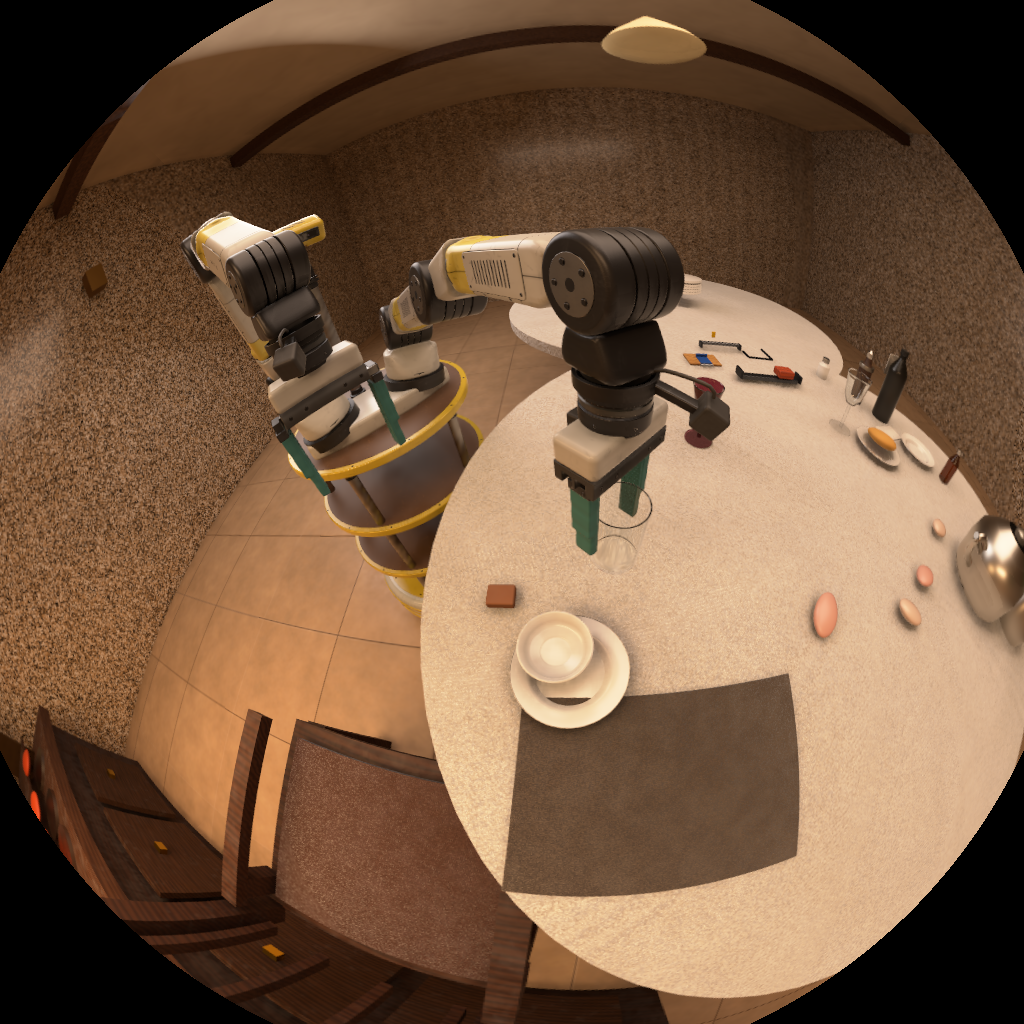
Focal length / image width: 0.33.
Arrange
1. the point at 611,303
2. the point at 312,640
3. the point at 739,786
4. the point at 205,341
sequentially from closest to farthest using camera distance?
the point at 611,303 → the point at 739,786 → the point at 312,640 → the point at 205,341

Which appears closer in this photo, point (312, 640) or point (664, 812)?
point (664, 812)

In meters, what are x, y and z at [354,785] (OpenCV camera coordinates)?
(-0.375, 0.652, 0.564)

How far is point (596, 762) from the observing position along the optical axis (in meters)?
0.37

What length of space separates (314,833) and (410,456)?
1.16 m

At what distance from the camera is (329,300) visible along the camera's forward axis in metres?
3.67

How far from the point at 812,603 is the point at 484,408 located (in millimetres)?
2355

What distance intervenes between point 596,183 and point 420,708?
5.90m

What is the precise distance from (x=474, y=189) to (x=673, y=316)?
4.34m

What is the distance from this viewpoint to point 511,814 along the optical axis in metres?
0.34

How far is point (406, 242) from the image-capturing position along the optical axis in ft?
12.98

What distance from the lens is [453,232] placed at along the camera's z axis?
3847 millimetres

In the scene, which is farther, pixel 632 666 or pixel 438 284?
pixel 632 666

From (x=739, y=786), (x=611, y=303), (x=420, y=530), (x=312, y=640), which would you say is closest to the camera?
(x=611, y=303)

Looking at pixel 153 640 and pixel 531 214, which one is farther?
pixel 531 214

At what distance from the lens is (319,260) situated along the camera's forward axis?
3276 millimetres

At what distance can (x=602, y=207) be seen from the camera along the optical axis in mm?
3352

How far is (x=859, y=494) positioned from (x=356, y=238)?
6432mm

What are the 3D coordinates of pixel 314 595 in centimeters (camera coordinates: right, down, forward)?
(-106.9, 45.2, 159.1)

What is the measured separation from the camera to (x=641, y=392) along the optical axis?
21.7 cm

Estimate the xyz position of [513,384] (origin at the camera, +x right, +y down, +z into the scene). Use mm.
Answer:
(12, -1037, 2639)

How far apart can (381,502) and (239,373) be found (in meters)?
3.12

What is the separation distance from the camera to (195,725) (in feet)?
3.53
